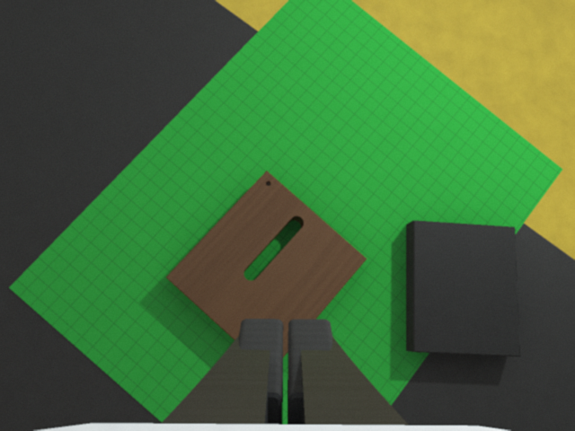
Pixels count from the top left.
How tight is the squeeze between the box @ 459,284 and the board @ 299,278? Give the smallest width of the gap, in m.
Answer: 0.04
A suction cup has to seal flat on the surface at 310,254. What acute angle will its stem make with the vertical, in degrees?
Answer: 0
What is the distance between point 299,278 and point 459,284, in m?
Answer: 0.13
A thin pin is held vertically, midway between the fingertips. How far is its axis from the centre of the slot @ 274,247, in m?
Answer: 0.07
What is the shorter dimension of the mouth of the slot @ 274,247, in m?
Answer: 0.01
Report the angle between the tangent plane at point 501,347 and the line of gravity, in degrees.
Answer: 90
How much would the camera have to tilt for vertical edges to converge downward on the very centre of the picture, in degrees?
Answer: 13
